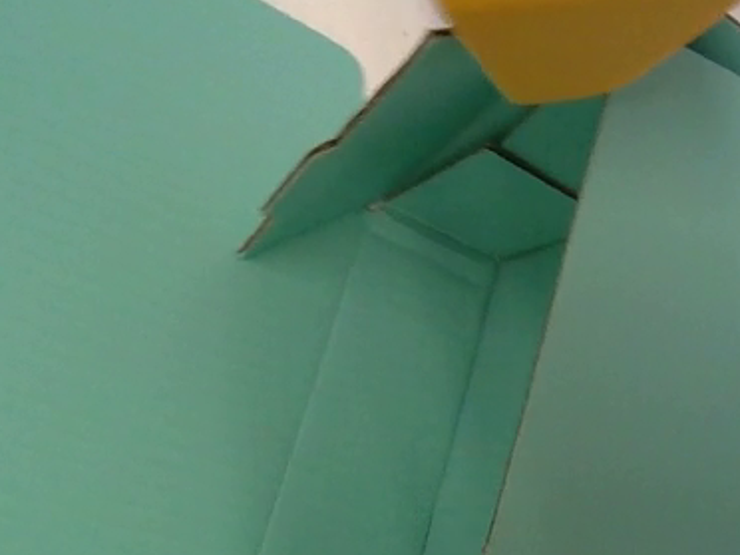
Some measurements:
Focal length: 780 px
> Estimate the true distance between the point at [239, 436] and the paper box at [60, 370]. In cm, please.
The distance is about 3.9cm.
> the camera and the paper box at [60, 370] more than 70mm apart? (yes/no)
yes
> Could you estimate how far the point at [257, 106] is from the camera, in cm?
Maybe 19.4cm.
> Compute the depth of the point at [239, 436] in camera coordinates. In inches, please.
Approximately 6.7in.
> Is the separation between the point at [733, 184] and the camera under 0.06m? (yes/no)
no
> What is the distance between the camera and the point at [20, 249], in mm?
I'd estimate 162mm.
